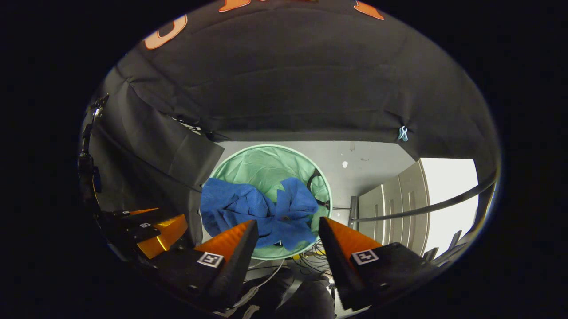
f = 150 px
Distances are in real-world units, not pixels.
spatial distance point (224, 260) to point (327, 213) = 32 cm.
point (327, 213) z-depth = 34 cm.
point (388, 94) depth (from camera) = 61 cm.
farther from camera (point (224, 260) vs point (166, 125)) = Point (166, 125).
point (209, 249) camera depth = 8 cm.
